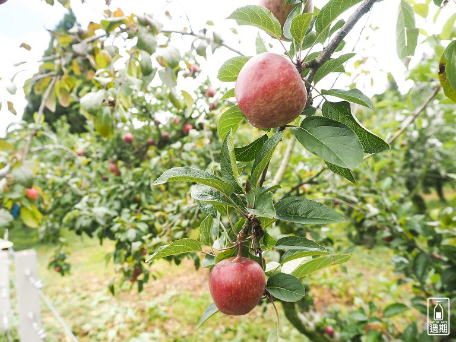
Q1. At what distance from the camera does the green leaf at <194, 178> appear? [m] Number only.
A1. 0.356

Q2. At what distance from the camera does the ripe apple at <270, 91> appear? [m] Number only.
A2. 0.385

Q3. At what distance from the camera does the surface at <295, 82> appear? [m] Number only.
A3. 0.382

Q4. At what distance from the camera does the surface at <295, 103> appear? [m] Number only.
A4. 0.383

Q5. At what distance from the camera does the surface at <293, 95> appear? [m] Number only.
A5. 0.381

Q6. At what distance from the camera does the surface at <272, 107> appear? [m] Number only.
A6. 0.387

